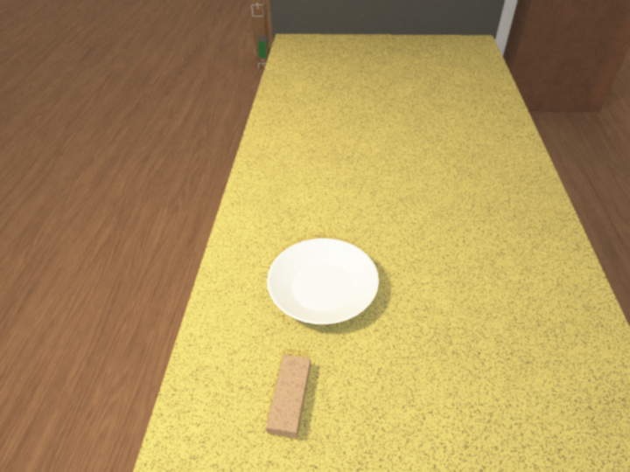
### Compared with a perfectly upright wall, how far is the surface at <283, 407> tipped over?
approximately 90°

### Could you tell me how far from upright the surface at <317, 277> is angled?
approximately 90°

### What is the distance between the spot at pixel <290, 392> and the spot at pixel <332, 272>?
approximately 220mm

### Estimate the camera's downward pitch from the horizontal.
approximately 45°

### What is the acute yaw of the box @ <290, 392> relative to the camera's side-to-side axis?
approximately 81°

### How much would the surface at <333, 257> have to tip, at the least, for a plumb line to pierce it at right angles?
approximately 29°

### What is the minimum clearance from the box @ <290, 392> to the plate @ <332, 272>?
approximately 51mm

